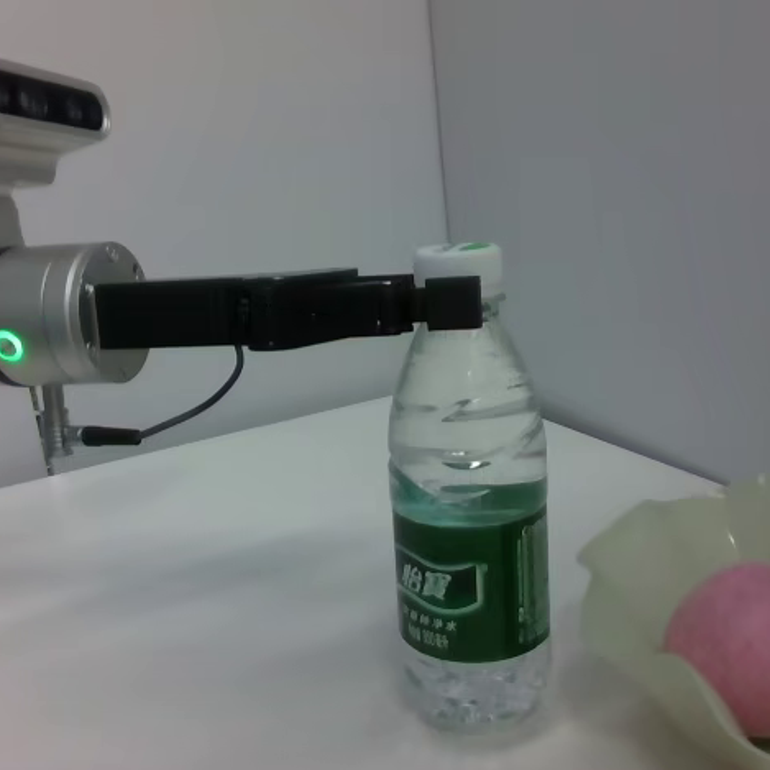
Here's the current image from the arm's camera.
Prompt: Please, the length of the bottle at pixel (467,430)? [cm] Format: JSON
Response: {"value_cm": 17.9}

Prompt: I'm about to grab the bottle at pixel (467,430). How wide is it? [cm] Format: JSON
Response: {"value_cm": 5.6}

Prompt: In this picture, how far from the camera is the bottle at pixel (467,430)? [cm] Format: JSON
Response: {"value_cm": 34.6}

